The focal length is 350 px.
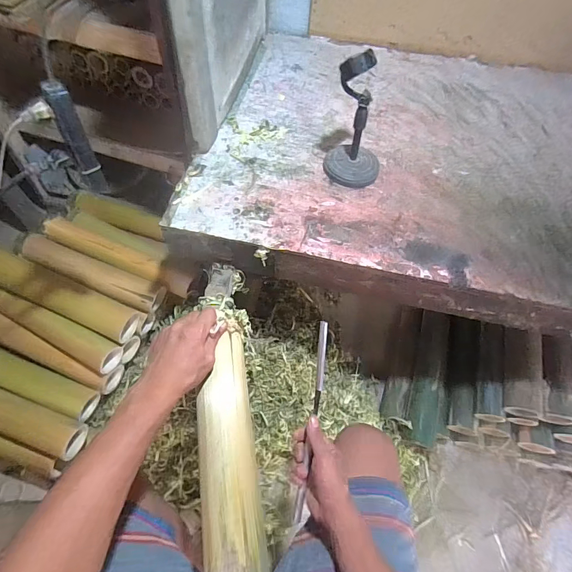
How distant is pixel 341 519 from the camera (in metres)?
0.47

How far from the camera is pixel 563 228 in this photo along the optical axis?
0.65 m

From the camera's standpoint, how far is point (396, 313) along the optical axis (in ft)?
3.58

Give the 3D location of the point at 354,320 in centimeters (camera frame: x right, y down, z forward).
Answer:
(22.2, 11.0, 114.7)

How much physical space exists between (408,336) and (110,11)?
1.05 metres

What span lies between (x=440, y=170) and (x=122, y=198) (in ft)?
3.05

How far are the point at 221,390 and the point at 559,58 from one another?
1122mm

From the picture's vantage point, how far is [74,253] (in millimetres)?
837

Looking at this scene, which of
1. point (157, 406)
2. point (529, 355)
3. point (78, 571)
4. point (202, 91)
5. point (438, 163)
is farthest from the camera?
point (529, 355)

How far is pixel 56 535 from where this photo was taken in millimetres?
301

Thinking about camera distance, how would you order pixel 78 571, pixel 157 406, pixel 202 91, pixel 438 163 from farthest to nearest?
1. pixel 438 163
2. pixel 202 91
3. pixel 157 406
4. pixel 78 571

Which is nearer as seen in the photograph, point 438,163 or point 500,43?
point 438,163

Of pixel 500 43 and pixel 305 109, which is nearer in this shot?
pixel 305 109

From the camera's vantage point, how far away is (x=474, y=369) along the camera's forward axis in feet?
3.06

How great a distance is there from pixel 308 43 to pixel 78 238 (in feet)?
2.59

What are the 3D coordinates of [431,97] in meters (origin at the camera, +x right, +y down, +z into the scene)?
(0.343, -0.448, 0.815)

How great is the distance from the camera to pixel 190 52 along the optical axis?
0.51m

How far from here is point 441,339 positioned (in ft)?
3.26

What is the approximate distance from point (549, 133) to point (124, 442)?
99.2 cm

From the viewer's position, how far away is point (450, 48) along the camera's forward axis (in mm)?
885

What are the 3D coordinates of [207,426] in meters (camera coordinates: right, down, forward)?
(-0.101, 0.178, 0.451)

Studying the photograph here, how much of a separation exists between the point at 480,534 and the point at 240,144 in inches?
42.68

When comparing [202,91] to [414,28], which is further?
[414,28]
